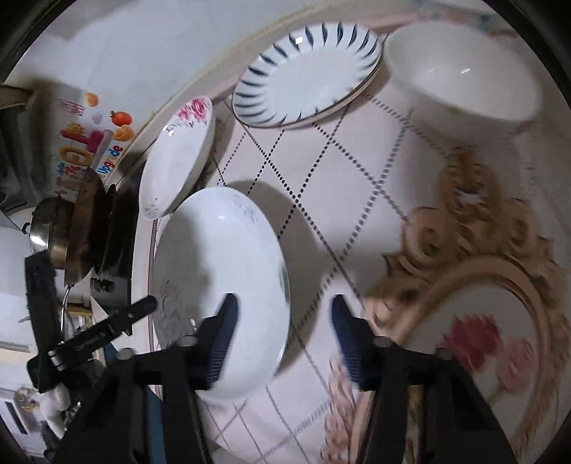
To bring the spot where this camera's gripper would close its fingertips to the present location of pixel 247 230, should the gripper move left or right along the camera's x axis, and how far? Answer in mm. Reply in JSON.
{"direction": "left", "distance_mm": 35}

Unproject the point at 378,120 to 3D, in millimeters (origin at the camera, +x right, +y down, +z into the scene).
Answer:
(77, -100, 150)

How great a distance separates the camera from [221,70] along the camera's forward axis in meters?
0.271

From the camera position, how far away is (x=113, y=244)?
15.17 inches

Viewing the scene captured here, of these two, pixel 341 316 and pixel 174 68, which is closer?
pixel 341 316

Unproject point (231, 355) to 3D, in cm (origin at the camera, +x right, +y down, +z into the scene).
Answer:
(-5.2, 11.1, 19.2)

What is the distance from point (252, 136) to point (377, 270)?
19.0 centimetres

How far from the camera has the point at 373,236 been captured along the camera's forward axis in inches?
5.60

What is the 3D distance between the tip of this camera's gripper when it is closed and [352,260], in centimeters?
5.5

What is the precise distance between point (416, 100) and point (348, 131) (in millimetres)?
70

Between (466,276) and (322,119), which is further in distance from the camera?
(322,119)

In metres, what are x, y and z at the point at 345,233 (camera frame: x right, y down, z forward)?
(0.044, -0.006, 0.153)

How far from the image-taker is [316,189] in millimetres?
172

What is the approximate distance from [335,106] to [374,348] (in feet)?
0.556

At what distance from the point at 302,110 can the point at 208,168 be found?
0.458 ft

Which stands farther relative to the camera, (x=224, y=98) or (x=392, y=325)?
(x=224, y=98)

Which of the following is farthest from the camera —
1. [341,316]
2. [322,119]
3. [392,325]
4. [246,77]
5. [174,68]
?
[174,68]

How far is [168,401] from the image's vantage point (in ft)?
0.151

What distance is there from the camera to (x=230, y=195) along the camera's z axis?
192mm

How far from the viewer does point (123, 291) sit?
0.381 m

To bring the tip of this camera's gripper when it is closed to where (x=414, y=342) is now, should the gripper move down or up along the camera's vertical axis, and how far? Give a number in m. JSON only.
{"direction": "down", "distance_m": 0.028}

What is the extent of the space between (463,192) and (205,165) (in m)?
0.283

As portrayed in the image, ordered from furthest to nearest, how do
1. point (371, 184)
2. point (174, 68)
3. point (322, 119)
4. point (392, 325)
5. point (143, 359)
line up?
point (174, 68) → point (322, 119) → point (371, 184) → point (392, 325) → point (143, 359)

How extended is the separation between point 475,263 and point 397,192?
0.241 feet

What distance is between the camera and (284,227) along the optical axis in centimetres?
18.3

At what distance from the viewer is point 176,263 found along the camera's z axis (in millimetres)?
244

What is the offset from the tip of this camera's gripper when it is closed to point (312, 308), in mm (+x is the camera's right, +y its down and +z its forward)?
(19, 12, 29)
